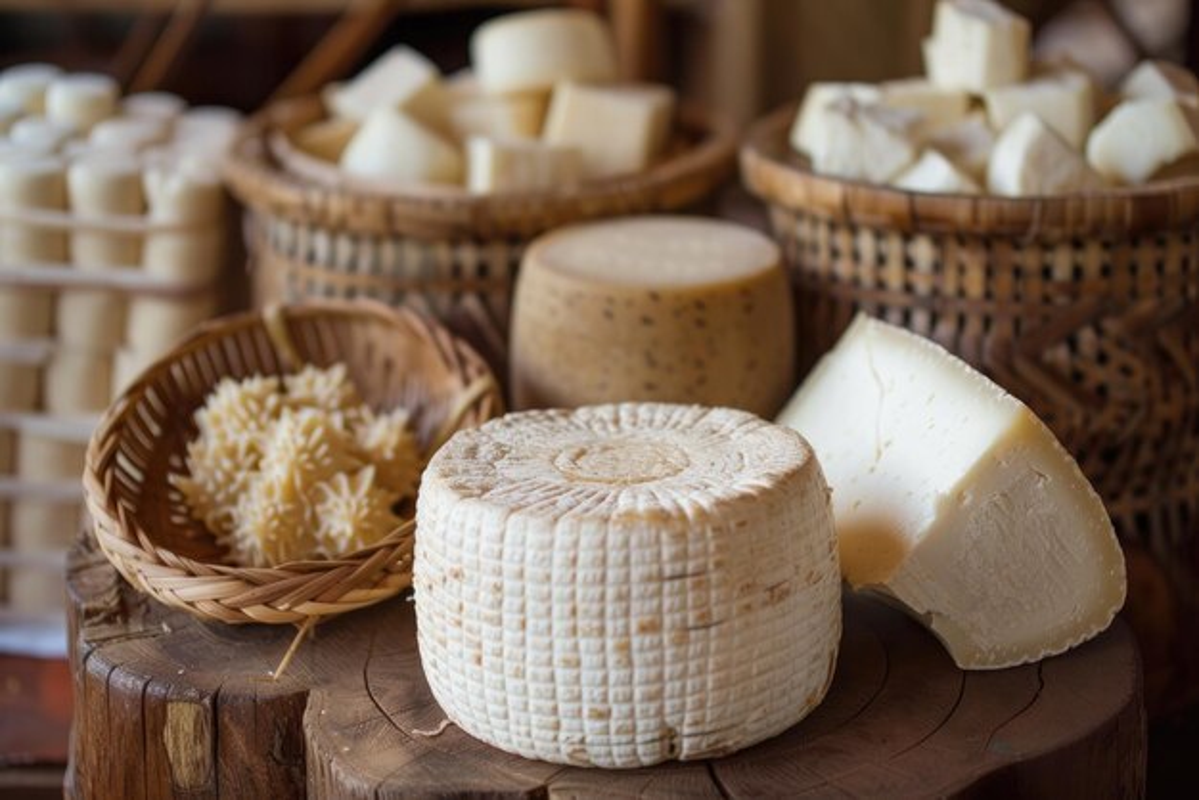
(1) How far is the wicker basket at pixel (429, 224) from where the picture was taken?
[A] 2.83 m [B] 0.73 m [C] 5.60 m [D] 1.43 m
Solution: D
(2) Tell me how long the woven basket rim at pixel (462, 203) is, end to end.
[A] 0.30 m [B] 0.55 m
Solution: A
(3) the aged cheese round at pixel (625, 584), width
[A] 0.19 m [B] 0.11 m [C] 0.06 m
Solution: A
